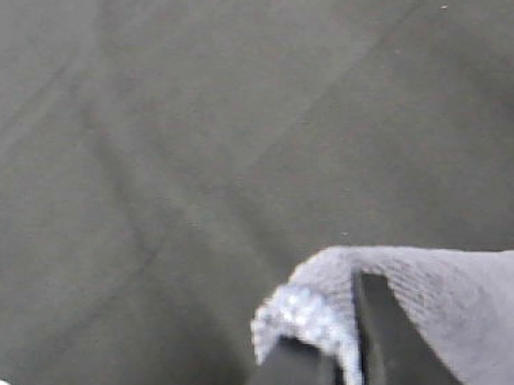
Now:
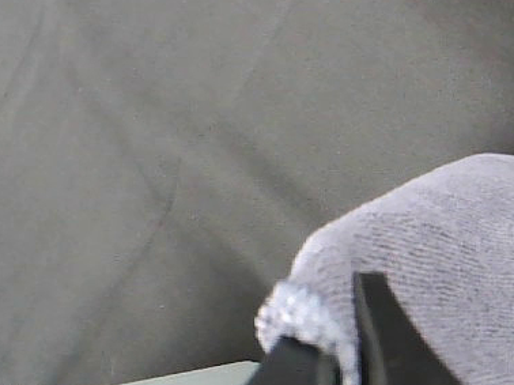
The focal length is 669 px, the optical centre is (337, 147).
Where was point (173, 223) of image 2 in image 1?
[151, 276]
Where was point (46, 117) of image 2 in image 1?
[45, 152]
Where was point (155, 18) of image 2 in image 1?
[188, 80]
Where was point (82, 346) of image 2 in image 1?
out of view
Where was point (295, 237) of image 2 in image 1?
hidden
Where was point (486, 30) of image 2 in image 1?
[512, 145]
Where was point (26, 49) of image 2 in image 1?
[44, 86]
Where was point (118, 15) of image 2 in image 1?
[151, 72]
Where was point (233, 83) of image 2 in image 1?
[251, 151]
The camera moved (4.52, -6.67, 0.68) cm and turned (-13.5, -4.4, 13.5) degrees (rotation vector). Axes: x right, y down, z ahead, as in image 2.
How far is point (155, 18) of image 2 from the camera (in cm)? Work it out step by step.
Same point in image 1: (188, 80)
Lens distortion: small
Corrected for the turn = (188, 80) rotated by (13.5, 4.4, -13.5) degrees = (204, -50)
Shift in y = -50 - 18 = -68 px
Pixels from centre = -50 - 147 = -197 px
Depth = (focal length * move down - pixels from centre * move ahead) / shift = (669 * (-6.67) - (-197) * 0.68) / (-68) = (-4462.23 - (-133.96)) / (-68) = -4328.27 / (-68) = 63.7 cm
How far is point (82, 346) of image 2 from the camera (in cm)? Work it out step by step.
Same point in image 1: out of view, so can't triangulate
Depth ~ 64.8 cm
